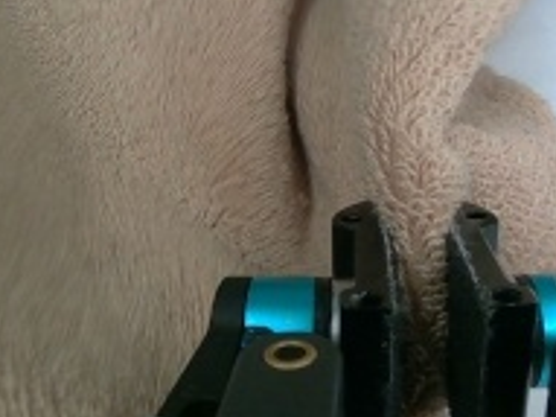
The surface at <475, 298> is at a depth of 80 mm.
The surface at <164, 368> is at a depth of 163 mm.
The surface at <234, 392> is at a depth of 64 mm.
